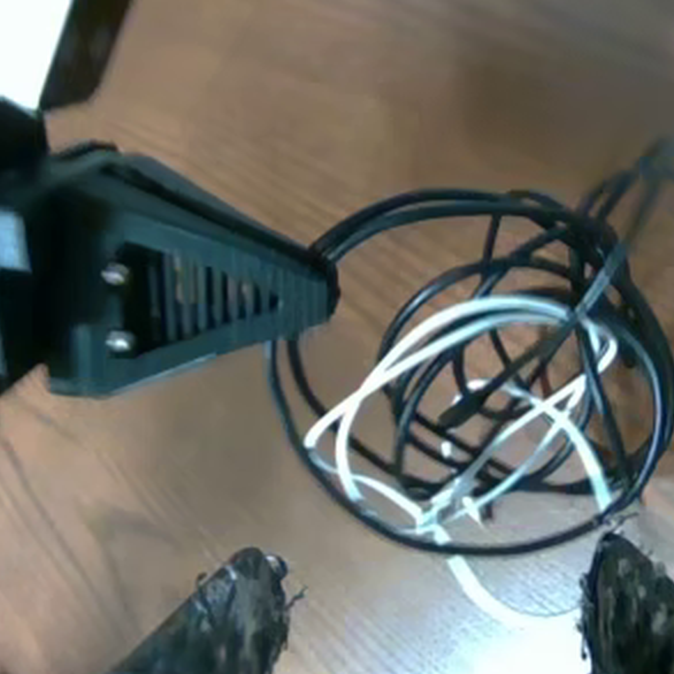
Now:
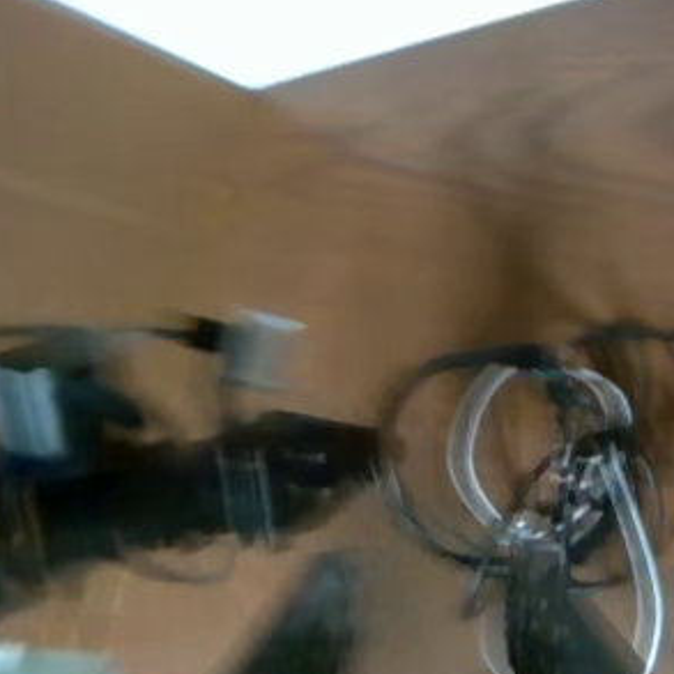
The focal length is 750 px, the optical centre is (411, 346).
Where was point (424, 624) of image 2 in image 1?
[261, 502]
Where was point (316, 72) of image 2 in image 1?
out of view
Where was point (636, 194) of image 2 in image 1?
[610, 52]
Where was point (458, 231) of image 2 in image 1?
[369, 50]
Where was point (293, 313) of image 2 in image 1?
[125, 111]
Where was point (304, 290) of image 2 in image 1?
[145, 85]
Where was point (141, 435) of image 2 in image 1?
moved
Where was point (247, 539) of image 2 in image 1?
[77, 390]
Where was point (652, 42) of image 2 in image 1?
out of view
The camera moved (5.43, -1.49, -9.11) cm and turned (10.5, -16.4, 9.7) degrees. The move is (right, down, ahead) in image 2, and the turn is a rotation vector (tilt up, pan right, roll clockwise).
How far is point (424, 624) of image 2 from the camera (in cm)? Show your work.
In image 1: (261, 502)
Lens distortion: small
Without the rotation = (261, 502) rotated by (-10.5, 16.4, -9.7) degrees = (517, 657)
Disparity in x = 517 - 424 = 93 px
Pixels from centre = 517 - 411 = 106 px
Depth = (focal length · move right - pixels from centre · move ahead) / disparity = (750 · 5.43 - 106 · (-9.11)) / 93 = (4072.5 - (-965.66)) / 93 = 5038.16 / 93 = 54.2 cm
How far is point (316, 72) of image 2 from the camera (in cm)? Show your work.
In image 1: out of view, so can't triangulate
Estimated depth ≈ 87.9 cm
